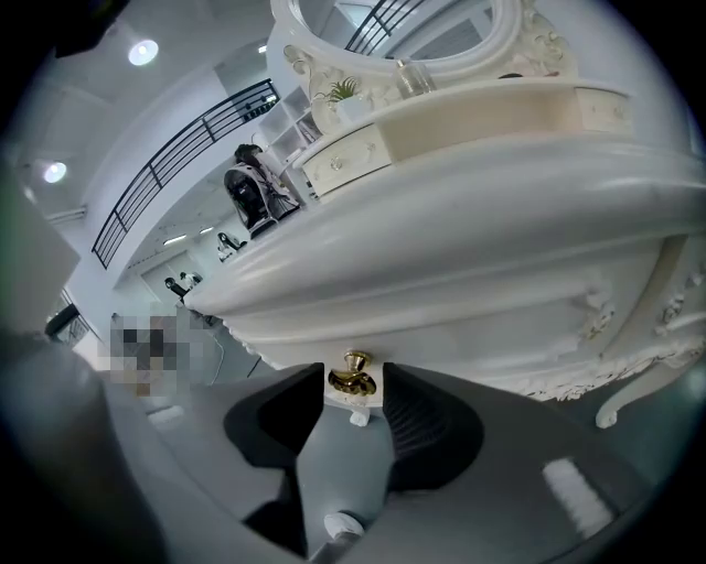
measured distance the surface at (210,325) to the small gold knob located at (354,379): 372.6 centimeters
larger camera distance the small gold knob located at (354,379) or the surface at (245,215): the surface at (245,215)
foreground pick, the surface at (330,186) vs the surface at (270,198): the surface at (330,186)
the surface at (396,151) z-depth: 25.0 centimeters
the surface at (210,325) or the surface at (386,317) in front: the surface at (386,317)
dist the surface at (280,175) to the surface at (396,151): 118.3 centimeters
